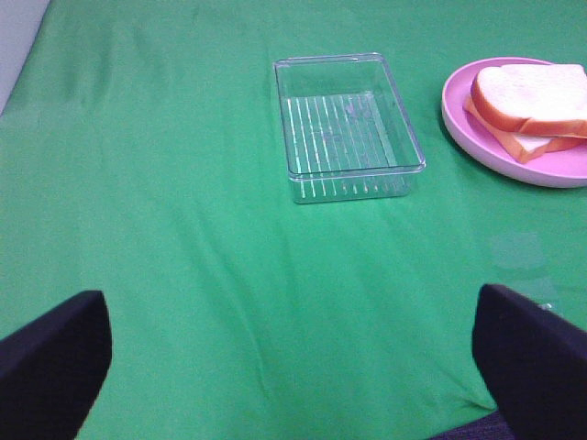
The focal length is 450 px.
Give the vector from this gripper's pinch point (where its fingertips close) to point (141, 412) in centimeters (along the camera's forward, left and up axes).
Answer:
(21.0, 10.8, -12.2)

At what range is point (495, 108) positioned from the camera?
0.487 m

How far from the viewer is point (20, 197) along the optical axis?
458mm

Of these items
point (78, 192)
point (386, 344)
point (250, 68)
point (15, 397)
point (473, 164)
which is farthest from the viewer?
point (250, 68)

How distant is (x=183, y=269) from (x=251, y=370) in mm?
111

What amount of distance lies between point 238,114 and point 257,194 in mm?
131

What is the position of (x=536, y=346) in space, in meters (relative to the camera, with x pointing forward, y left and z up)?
(0.095, -0.051, -0.031)

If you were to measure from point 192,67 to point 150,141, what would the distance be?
147 mm

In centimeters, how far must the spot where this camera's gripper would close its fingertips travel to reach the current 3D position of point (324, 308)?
27.2

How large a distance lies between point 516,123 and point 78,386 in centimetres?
48.7

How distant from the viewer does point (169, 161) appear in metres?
0.494

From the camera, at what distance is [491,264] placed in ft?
1.362

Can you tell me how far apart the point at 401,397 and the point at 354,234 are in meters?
0.150

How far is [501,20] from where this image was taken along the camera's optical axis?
2.283ft

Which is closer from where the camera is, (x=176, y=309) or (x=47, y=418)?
(x=47, y=418)

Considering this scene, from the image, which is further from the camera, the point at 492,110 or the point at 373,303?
the point at 492,110

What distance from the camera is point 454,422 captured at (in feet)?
1.082

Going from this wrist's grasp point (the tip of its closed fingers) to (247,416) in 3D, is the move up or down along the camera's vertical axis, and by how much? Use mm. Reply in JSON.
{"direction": "down", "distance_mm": 125}

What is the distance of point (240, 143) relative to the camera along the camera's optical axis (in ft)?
1.690

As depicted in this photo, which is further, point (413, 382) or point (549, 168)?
point (549, 168)

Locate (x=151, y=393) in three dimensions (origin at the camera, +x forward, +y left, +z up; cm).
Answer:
(33.9, 10.4, -14.4)

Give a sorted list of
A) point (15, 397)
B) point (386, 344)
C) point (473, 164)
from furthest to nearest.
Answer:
1. point (473, 164)
2. point (386, 344)
3. point (15, 397)

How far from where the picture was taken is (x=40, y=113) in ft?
1.777

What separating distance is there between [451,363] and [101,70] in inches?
21.14

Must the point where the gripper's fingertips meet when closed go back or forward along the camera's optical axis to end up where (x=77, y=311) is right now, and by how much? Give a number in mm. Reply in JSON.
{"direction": "back", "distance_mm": 18}

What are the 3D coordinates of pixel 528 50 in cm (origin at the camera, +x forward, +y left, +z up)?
(64.3, -33.3, 21.0)

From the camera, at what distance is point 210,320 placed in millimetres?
376
